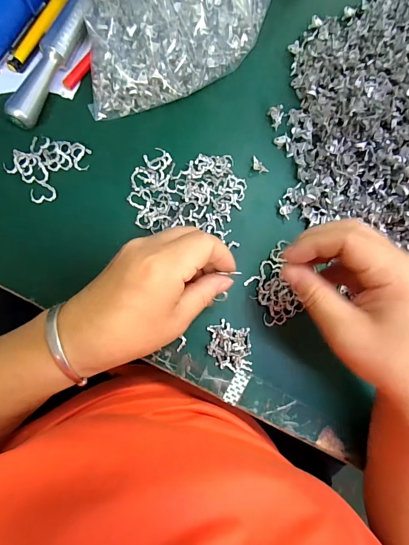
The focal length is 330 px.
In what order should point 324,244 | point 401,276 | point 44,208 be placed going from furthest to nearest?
point 44,208 → point 324,244 → point 401,276

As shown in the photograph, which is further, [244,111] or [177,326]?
[244,111]

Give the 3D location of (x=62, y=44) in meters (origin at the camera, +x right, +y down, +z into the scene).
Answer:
(-0.111, -0.179, 0.257)

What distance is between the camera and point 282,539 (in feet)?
0.58

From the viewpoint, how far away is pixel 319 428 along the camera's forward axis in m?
0.28

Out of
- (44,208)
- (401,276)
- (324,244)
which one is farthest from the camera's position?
(44,208)

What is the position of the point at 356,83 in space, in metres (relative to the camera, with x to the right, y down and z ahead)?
(0.121, -0.151, 0.261)

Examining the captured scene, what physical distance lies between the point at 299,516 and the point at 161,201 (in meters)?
0.24

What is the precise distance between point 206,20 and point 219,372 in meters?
0.29

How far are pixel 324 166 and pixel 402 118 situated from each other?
63 mm

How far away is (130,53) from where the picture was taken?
0.842 feet

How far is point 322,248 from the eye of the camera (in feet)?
0.66

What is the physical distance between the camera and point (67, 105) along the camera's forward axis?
273 millimetres

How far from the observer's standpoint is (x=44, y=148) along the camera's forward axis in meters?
0.27

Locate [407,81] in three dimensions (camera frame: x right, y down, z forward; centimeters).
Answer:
(15.6, -14.7, 25.2)

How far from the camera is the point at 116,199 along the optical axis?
0.27 meters

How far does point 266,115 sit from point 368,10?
5.33 inches

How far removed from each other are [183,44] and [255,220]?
0.15 m

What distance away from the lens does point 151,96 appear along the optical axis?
10.59 inches

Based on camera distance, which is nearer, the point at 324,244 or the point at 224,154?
the point at 324,244

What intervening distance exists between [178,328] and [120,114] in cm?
18.7

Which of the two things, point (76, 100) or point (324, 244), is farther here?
point (76, 100)

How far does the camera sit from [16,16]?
25.9cm
